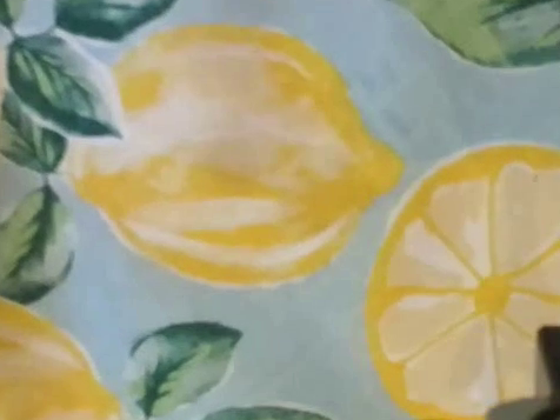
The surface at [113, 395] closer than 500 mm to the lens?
yes
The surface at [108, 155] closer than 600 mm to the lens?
yes
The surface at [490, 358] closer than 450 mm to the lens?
yes
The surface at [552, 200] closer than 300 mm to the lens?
yes
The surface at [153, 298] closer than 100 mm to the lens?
no
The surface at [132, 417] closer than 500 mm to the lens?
yes
